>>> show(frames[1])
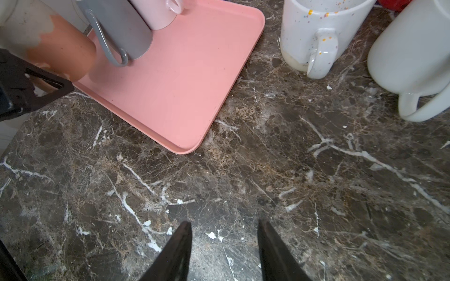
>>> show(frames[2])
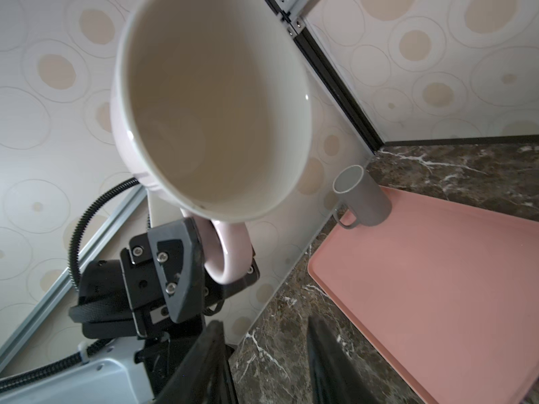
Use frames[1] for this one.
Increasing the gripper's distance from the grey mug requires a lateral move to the right.
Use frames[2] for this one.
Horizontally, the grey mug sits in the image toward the right.
